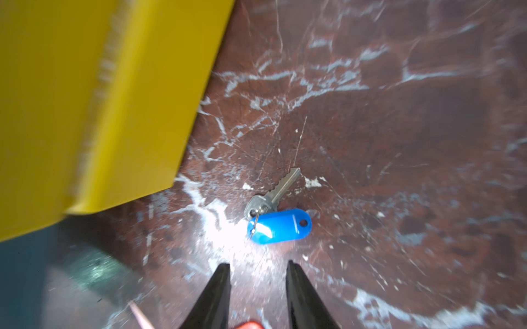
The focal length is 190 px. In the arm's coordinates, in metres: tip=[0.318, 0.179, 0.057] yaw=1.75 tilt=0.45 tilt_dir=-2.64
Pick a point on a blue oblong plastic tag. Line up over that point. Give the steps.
Blue oblong plastic tag: at (280, 226)
Spot straight below the gripper: (267, 237)
Gap right in the picture ≈ 0.009 m
Gap up in the picture ≈ 0.007 m
Picture right, in the arm's axes = (cos(yaw), sin(yaw)) = (cos(1.75), sin(1.75)) = (-0.178, 0.984)
Picture up, in the arm's axes = (-sin(yaw), cos(yaw)) = (-0.984, -0.178)
Move = gap right * picture right + gap up * picture up = 0.009 * (-0.178, 0.984) + 0.007 * (-0.984, -0.178) = (-0.008, 0.008) m
Target = tip + move = (0.318, 0.179) + (-0.008, 0.008) = (0.310, 0.187) m
Length of the move = sqrt((-0.008)^2 + 0.008^2) = 0.011 m
Lined up before the move (within 0.02 m)? 0.011 < 0.02, so yes
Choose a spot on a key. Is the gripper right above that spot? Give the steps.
Key: at (262, 204)
Spot straight below the gripper: (267, 237)
Gap right in the picture ≈ -0.004 m
Gap up in the picture ≈ 0.020 m
Picture right, in the arm's axes = (cos(yaw), sin(yaw)) = (cos(1.75), sin(1.75)) = (-0.178, 0.984)
Picture up, in the arm's axes = (-sin(yaw), cos(yaw)) = (-0.984, -0.178)
Move = gap right * picture right + gap up * picture up = -0.004 * (-0.178, 0.984) + 0.020 * (-0.984, -0.178) = (-0.019, -0.007) m
Target = tip + move = (0.318, 0.179) + (-0.019, -0.007) = (0.299, 0.172) m
Length of the move = sqrt((-0.019)^2 + (-0.007)^2) = 0.02025 m
Lined up (within 0.02 m)? 0.02025 >= 0.02, so no
